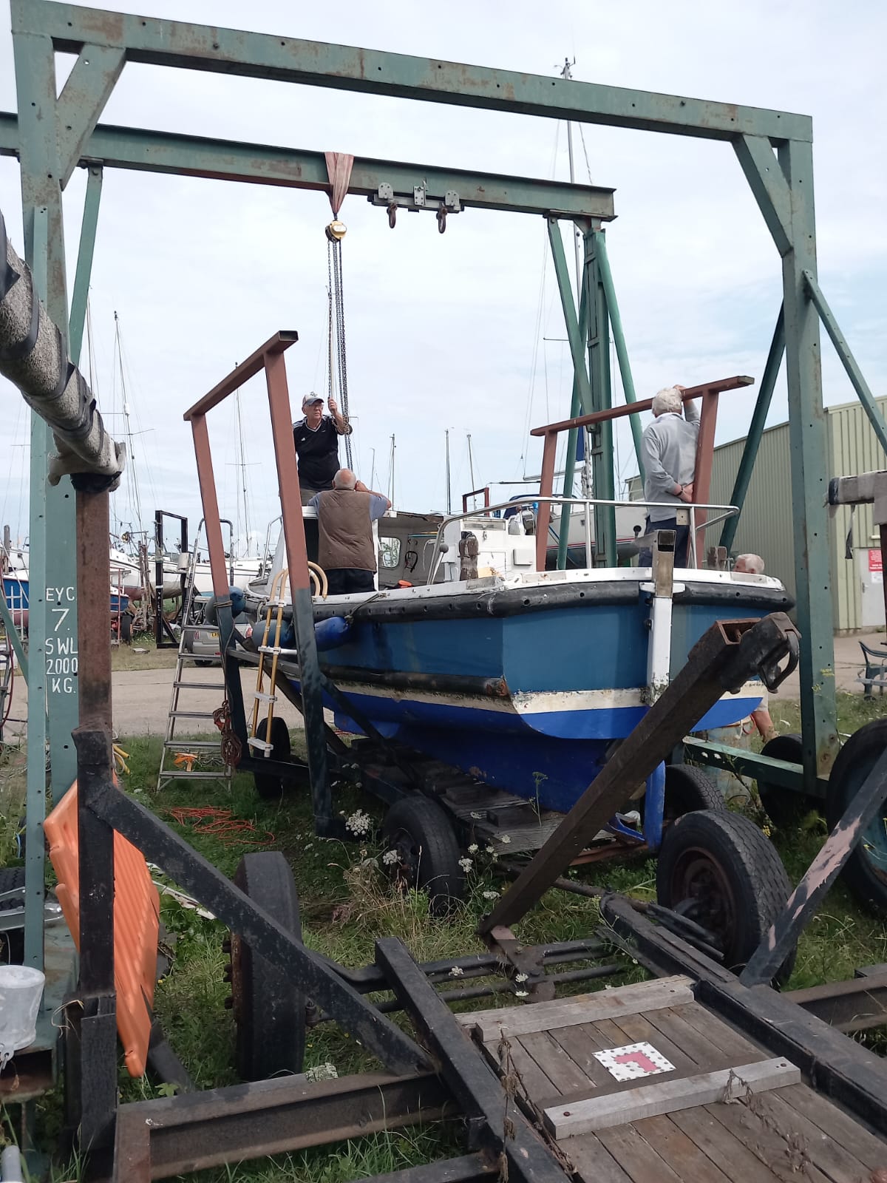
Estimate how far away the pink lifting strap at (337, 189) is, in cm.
535.9
